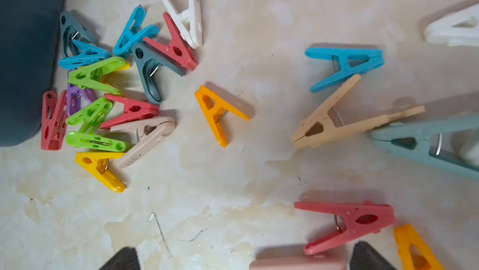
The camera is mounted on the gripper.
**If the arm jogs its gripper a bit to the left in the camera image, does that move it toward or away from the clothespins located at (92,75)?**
toward

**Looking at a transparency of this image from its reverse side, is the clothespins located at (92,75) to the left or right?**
right

